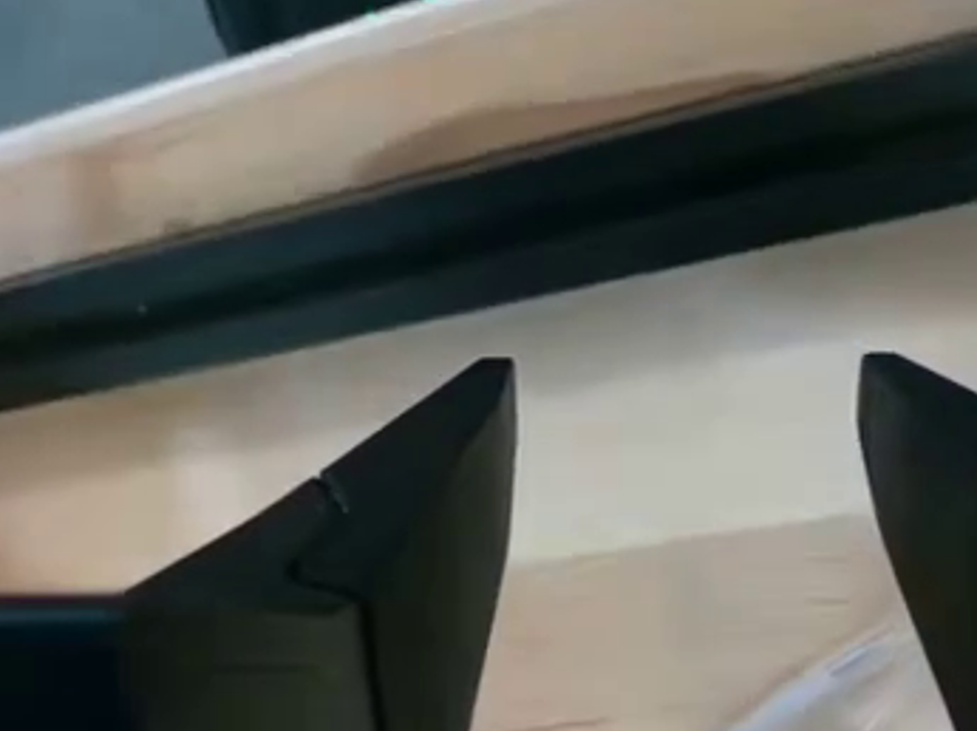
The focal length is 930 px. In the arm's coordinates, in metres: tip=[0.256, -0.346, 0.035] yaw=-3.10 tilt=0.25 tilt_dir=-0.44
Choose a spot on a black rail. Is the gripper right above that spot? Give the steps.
Black rail: pixel (564, 208)
Where the gripper would land: (741, 306)
Error right in the picture ≈ -0.023 m
Error up in the picture ≈ 0.018 m
Picture right, in the arm's axes = (cos(yaw), sin(yaw)) = (cos(-3.10), sin(-3.10)) = (-0.999, -0.042)
Picture up, in the arm's axes = (-sin(yaw), cos(yaw)) = (0.042, -0.999)
Move = error right · picture right + error up · picture up = -0.023 · (-0.999, -0.042) + 0.018 · (0.042, -0.999) = (0.024, -0.017) m
New position = tip + move = (0.256, -0.346) + (0.024, -0.017) = (0.280, -0.363) m
Distance to move = √(0.024² + (-0.017)²) = 0.029 m
Lined up (within 0.02 m)? 0.029 ≥ 0.02, so no
